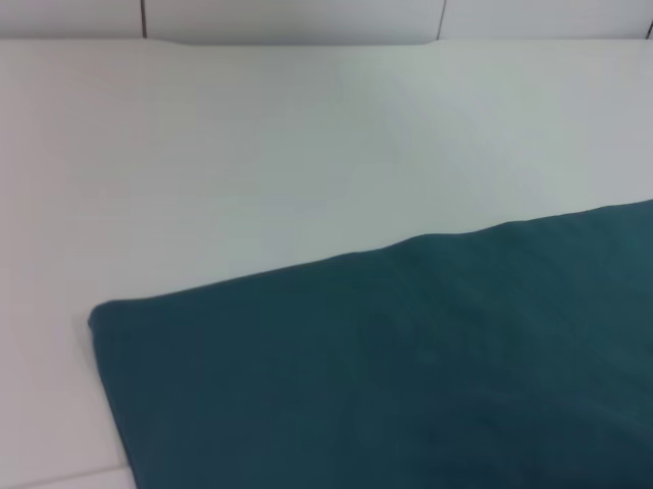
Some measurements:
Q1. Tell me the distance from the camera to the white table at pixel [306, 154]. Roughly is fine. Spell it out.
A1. five hundred fifty-six millimetres

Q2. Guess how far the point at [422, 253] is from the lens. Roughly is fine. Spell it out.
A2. four hundred fifty-three millimetres

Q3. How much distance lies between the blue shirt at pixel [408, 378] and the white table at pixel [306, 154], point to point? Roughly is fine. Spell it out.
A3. two hundred sixty-five millimetres

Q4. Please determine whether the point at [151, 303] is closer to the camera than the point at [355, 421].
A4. no

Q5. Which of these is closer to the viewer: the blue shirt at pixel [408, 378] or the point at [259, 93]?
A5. the blue shirt at pixel [408, 378]

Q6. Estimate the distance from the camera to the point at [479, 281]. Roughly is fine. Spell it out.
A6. four hundred thirty millimetres

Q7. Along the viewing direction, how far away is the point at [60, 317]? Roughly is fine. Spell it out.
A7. three hundred sixty-eight millimetres

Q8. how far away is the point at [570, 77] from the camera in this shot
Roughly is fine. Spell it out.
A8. seven hundred eighty-five millimetres

